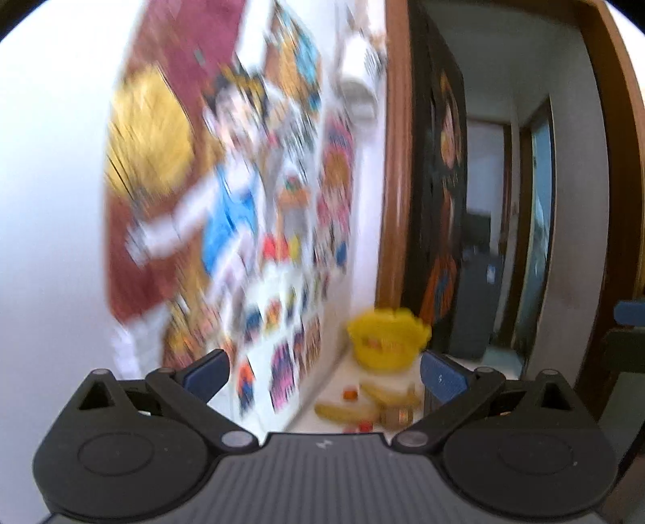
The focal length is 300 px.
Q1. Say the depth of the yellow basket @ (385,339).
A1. Roughly 2.7 ft.

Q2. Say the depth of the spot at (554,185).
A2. Roughly 4.6 ft.

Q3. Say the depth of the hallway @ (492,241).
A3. Roughly 7.5 ft.

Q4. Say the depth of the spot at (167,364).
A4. Roughly 0.7 ft.

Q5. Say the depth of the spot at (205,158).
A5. Roughly 0.8 ft.

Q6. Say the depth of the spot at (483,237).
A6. Roughly 7.4 ft.

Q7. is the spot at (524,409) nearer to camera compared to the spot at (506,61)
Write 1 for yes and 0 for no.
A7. 1

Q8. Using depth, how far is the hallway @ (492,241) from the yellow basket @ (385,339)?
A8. About 6.6 ft.

